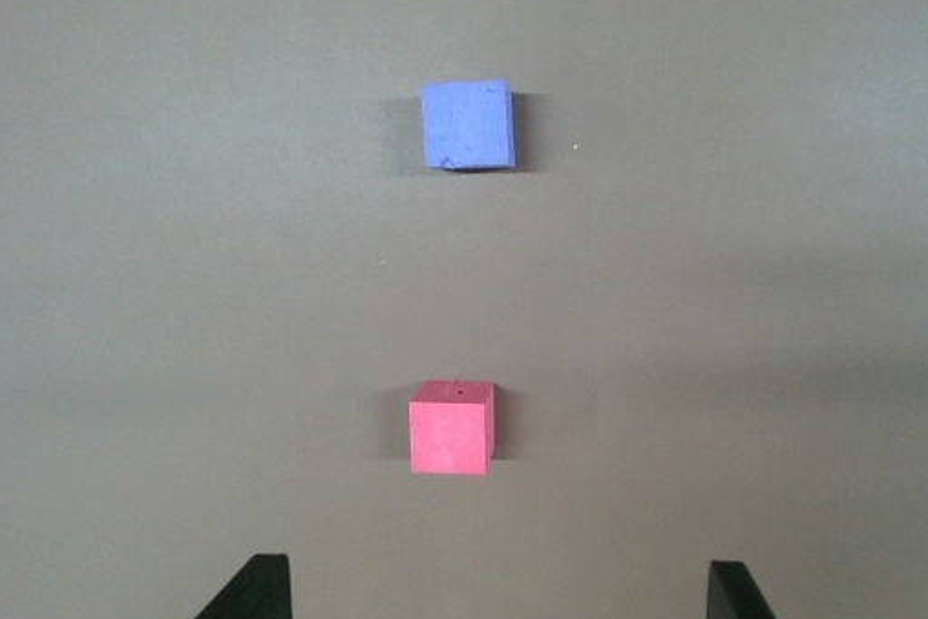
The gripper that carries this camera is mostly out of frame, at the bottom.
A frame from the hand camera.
Q1. For a straight-on approach to the purple-blue cube, what lateral and vertical repositioning does the gripper need first in cm?
A1. left: 4.5 centimeters, up: 18.4 centimeters

Q2. Test item: indicate whether the block at (x=452, y=411) is located left or right of the gripper.
A2. left

Q3. How far forward of the tool tip is the block at (x=452, y=411), along the tool axis in cm?
A3. ~38.5 centimeters

Q4. How far forward of the tool tip is the purple-blue cube, along the tool axis in cm?
A4. ~35.9 centimeters

